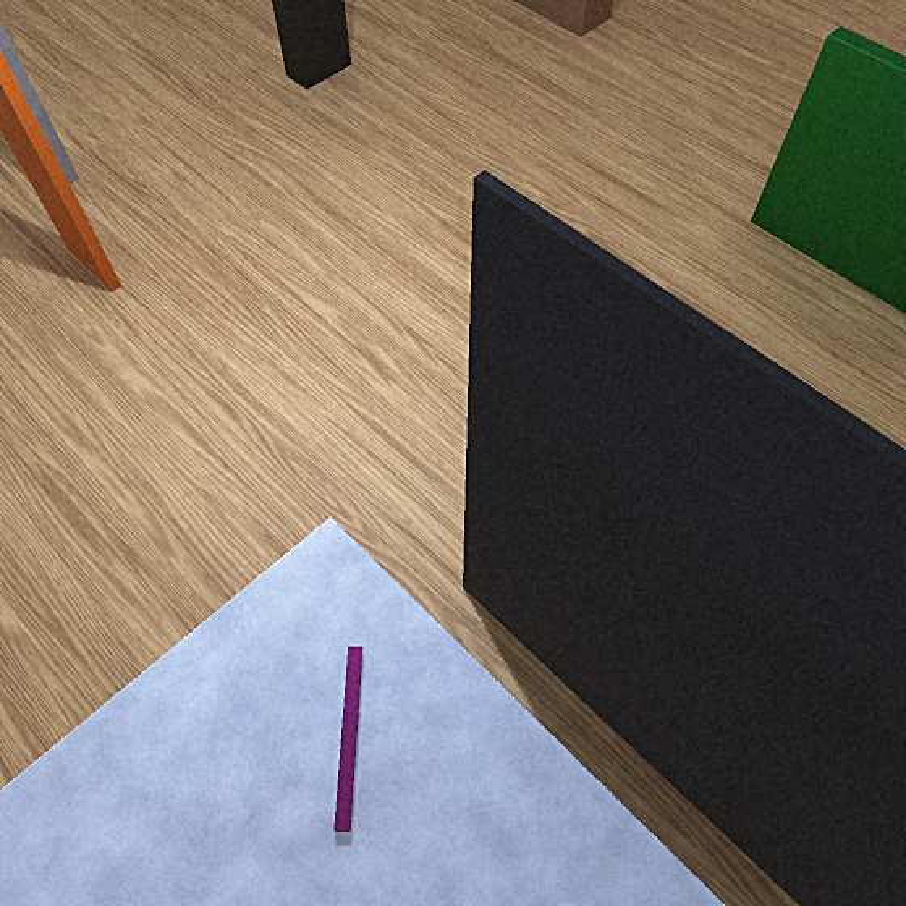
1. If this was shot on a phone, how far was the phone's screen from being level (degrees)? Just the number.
31
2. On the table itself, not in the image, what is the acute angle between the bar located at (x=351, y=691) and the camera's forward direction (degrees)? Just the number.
1
